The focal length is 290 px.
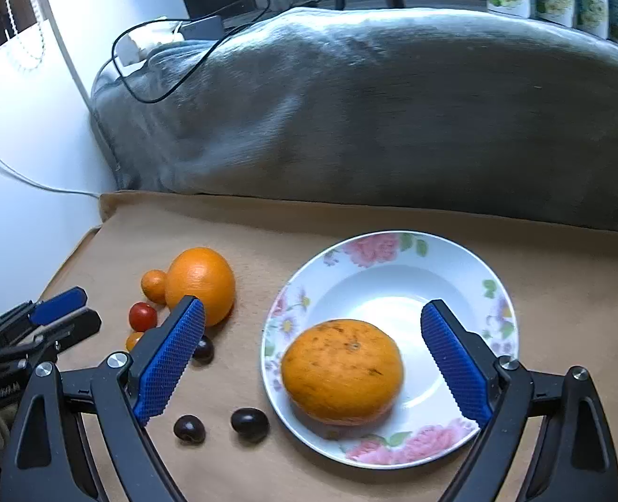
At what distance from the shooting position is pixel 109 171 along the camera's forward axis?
42.1cm

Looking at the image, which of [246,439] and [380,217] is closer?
[246,439]

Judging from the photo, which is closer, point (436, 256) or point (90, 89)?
point (436, 256)

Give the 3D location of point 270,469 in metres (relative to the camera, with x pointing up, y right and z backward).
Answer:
(-0.157, -0.027, -0.163)

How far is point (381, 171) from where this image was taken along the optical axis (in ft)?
0.763

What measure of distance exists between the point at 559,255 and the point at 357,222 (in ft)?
0.661

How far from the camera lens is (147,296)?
271mm

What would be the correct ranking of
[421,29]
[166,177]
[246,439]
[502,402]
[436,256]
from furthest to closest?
1. [166,177]
2. [436,256]
3. [246,439]
4. [421,29]
5. [502,402]

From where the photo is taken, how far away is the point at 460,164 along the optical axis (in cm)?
20.3

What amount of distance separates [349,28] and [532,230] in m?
0.232

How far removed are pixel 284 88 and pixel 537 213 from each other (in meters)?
0.252

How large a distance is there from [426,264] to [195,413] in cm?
22.6

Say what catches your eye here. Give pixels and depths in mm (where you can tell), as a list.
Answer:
- tan cloth (592, 300)
- flowered white plate (449, 250): 211 mm
- speckled mandarin (342, 371): 143 mm
- bulky grey blanket (402, 112): 186 mm

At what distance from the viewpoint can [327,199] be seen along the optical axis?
27.7 centimetres

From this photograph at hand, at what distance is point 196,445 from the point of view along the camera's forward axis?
0.594 ft

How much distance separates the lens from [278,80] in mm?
204

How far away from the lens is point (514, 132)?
0.535 feet

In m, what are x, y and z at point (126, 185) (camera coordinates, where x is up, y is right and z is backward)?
(0.103, -0.310, -0.412)
